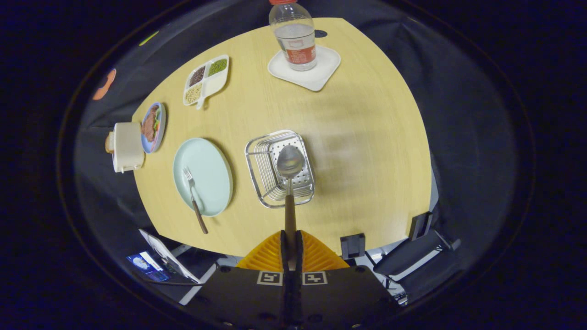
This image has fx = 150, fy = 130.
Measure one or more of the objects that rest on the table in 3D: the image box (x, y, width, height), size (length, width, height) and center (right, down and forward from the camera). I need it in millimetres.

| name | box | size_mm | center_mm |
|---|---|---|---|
| light green plate | [173, 138, 60, 79] | [201, 197, 19] | [-222, 32, 294] |

